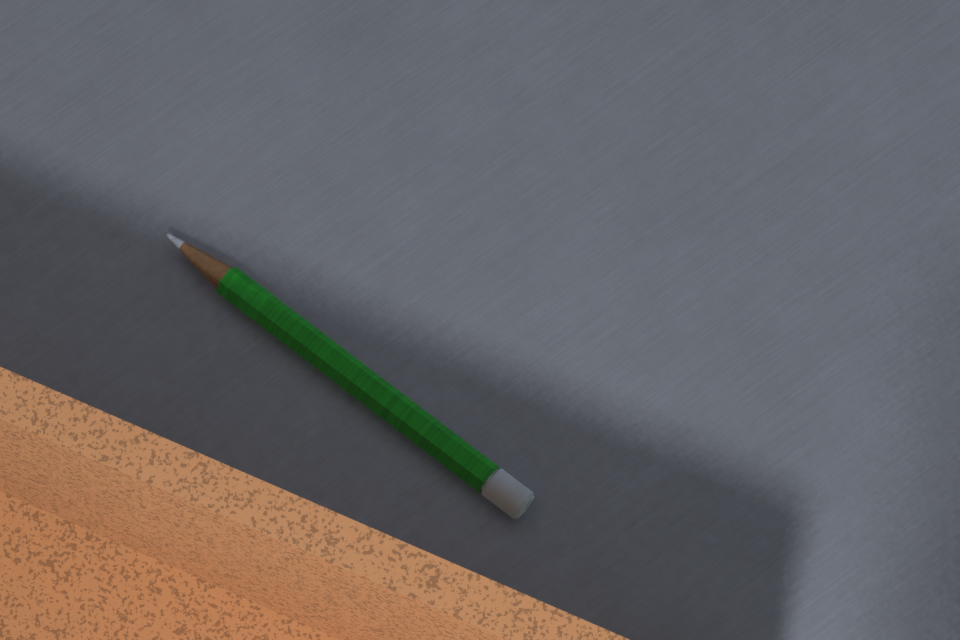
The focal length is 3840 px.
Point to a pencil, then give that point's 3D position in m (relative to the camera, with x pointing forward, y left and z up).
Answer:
[361, 382], at (1.161, 0.036, -0.019)

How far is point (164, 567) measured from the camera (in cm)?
115.3

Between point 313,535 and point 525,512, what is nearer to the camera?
point 313,535

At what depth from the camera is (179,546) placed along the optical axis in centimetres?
111.4

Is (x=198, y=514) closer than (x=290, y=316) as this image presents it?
Yes

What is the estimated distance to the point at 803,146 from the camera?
1189 mm

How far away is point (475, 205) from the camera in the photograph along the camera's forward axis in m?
1.186

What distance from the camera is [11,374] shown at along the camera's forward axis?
104.8 centimetres

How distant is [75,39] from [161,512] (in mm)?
194

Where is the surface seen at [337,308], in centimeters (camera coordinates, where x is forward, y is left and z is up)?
(117.7, 4.4, 0.4)

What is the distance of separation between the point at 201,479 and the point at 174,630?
4.71 inches

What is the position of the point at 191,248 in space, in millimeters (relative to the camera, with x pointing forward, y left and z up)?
(1176, 88, 22)

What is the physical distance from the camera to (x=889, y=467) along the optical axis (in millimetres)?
1162

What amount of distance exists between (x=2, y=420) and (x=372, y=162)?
7.44 inches

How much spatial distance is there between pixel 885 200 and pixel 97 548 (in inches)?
10.39

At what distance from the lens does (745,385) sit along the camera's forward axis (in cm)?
116.9

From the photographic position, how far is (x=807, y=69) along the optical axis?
1.196 m
